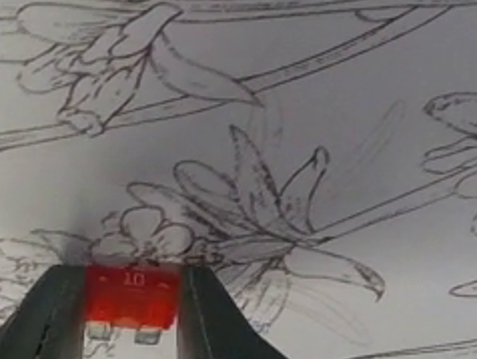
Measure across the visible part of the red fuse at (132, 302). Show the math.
Actual size ≈ 1.2 cm
Opposite edges: (132, 265), (132, 327)
Size in the image = 327 − 265 = 62 px
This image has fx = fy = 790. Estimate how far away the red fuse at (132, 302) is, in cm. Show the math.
Distance from the camera = focal length × actual size ÷ size in the image = 790 × 1.2 ÷ 62 = 15.3 cm
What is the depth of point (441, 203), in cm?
14.1
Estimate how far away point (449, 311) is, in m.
0.16
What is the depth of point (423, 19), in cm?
12.0
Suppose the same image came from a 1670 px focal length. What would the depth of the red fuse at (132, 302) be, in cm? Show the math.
Distance from the camera = focal length × actual size ÷ size in the image = 1670 × 1.2 ÷ 62 = 32.3 cm
